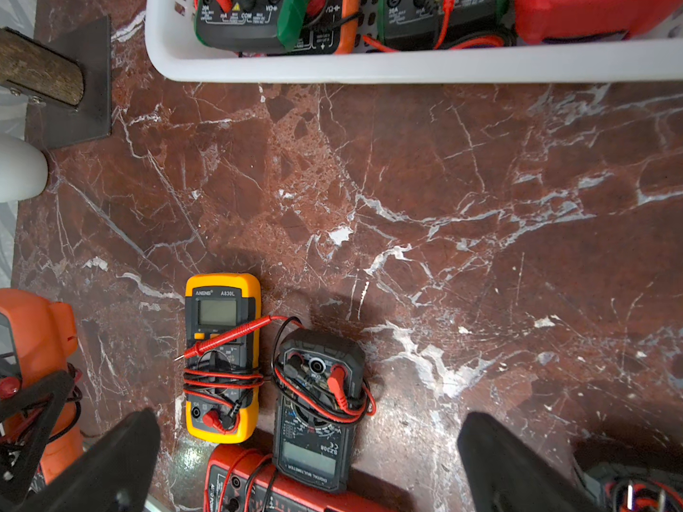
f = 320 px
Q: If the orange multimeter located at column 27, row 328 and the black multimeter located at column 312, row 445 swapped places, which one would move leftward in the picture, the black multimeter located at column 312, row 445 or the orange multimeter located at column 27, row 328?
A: The black multimeter
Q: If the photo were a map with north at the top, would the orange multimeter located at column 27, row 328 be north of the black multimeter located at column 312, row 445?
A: Yes
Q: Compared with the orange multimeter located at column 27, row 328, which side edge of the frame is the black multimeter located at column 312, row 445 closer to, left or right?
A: Right
